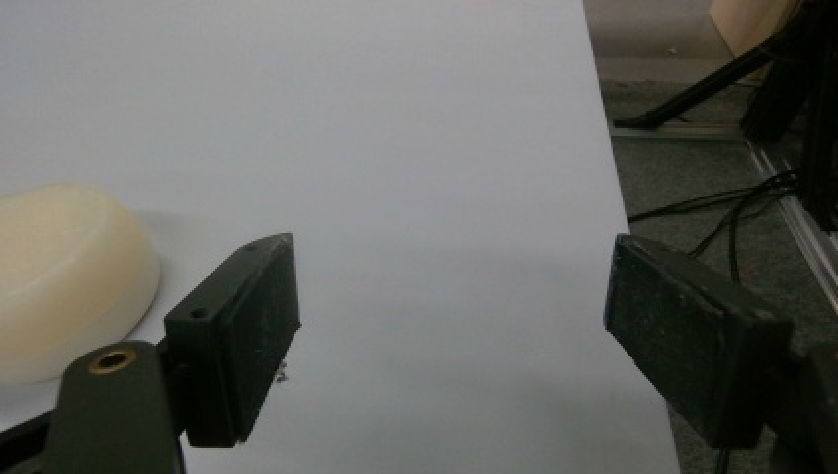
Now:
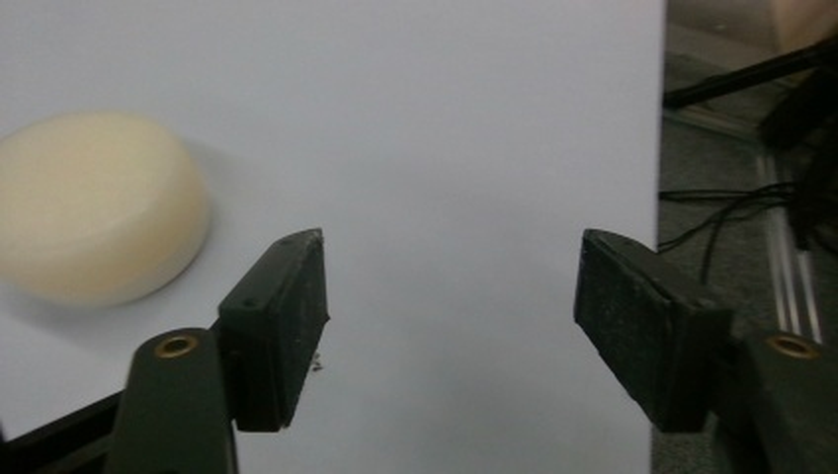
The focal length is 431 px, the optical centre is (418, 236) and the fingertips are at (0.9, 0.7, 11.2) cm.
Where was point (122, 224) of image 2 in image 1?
[49, 279]
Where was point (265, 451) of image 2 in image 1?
[222, 468]
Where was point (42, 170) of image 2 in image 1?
out of view
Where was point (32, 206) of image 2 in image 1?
out of view
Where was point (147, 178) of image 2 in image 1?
[77, 233]
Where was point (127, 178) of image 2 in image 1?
[56, 236]
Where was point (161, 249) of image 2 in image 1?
[96, 302]
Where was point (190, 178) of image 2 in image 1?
[128, 231]
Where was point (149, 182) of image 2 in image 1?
[79, 236]
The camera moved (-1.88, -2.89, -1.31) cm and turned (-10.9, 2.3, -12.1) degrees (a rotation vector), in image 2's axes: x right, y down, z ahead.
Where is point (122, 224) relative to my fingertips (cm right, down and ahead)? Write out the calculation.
In image 1: (49, 279)
Lens distortion: small
With the camera's turn undone = (49, 279) rotated by (10.9, -2.3, 12.1) degrees = (19, 113)
Parallax in y = 113 - 224 = -111 px
Pixels from centre = 113 - 236 = -123 px
Depth = (focal length · move down - pixels from centre · move ahead) / parallax = (431 · (-2.89) - (-123) · (-1.31)) / (-111) = (-1245.59 - 161.13) / (-111) = -1406.72 / (-111) = 12.7 cm
Right of the camera = (x - centre x) · depth / focal length = (122 - 418) · 12.7 / 431 = -8.7 cm
Down from the camera = (y - centre y) · depth / focal length = (224 - 236) · 12.7 / 431 = -0.4 cm
Offset = (right, down, depth) - fingertips = (-8.7, -0.4, 12.7) - (0.9, 0.7, 11.2) = (-9.6, -1.1, 1.5) cm
Would the fingertips close on that exact spot? no
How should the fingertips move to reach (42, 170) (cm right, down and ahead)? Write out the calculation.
In image 1: out of view, so can't triangulate
Depth by eye ≈ 12.9 cm
Right of the camera = (x - centre x) · depth / focal length = (42 - 418) · 12.9 / 431 = -11.3 cm
Down from the camera = (y - centre y) · depth / focal length = (170 - 236) · 12.9 / 431 = -2.0 cm
Offset = (right, down, depth) - fingertips = (-11.3, -2.0, 12.9) - (0.9, 0.7, 11.2) = (-12.2, -2.7, 1.7) cm
Would the fingertips close on that exact spot? no
